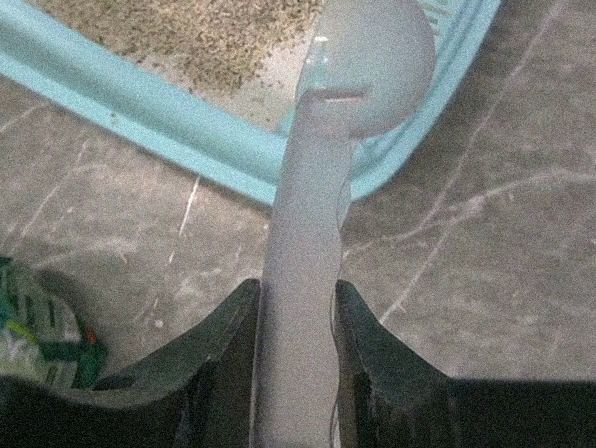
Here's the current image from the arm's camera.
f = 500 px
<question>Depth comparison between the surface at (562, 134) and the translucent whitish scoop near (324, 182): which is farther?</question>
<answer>The surface at (562, 134)</answer>
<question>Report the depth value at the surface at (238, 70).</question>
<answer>44.0cm</answer>
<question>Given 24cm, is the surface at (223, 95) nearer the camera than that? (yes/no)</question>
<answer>No</answer>
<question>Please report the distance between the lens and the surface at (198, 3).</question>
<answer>44.9cm</answer>
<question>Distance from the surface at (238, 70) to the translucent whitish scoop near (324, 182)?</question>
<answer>30.7cm</answer>
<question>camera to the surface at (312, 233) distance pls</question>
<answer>15.4cm</answer>
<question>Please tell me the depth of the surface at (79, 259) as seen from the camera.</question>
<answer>43.8cm</answer>
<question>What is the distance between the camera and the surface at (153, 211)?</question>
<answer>43.7cm</answer>
